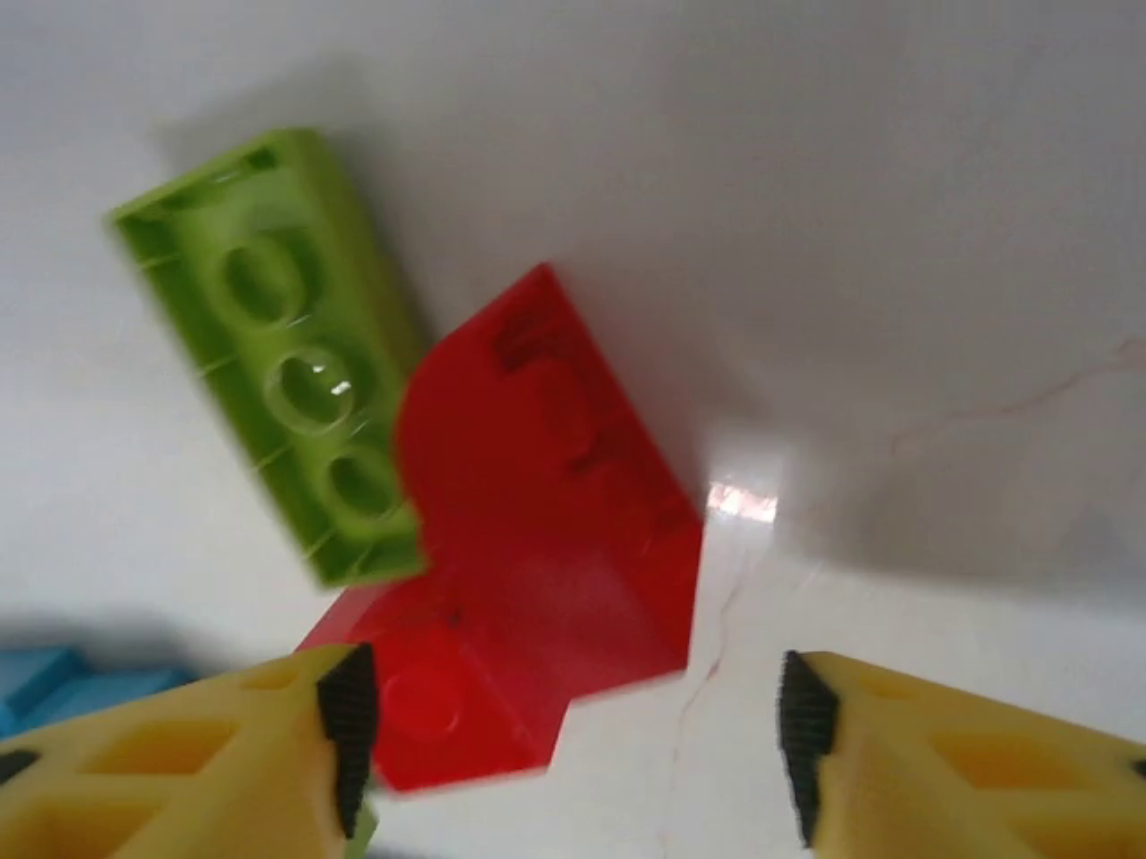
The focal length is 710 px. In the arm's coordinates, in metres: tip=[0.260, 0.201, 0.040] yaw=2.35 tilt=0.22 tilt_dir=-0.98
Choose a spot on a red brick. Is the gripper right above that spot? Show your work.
Red brick: at (538, 591)
Spot straight below the gripper: (579, 680)
Error right in the picture ≈ -0.005 m
Error up in the picture ≈ 0.018 m
Picture right, in the arm's axes = (cos(yaw), sin(yaw)) = (cos(2.35), sin(2.35)) = (-0.703, 0.711)
Picture up, in the arm's axes = (-sin(yaw), cos(yaw)) = (-0.711, -0.703)
Move = error right * picture right + error up * picture up = -0.005 * (-0.703, 0.711) + 0.018 * (-0.711, -0.703) = (-0.009, -0.016) m
Target = tip + move = (0.260, 0.201) + (-0.009, -0.016) = (0.251, 0.185) m
Distance to move = sqrt((-0.009)^2 + (-0.016)^2) = 0.018 m
Lined up (within 0.02 m)? 0.018 < 0.02, so yes
